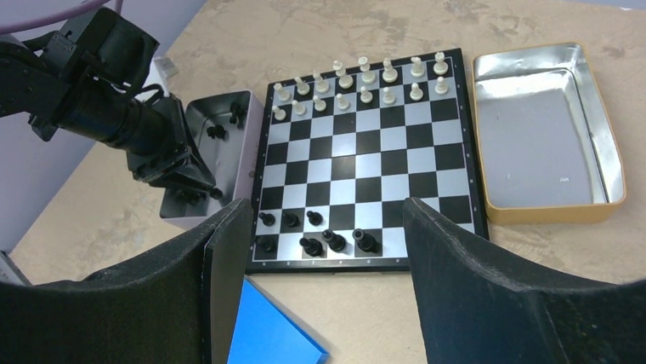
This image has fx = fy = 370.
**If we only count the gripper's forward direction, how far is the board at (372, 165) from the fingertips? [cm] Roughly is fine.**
20 cm from the fingertips.

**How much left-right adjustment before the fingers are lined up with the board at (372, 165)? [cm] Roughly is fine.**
Estimate: 5 cm right.

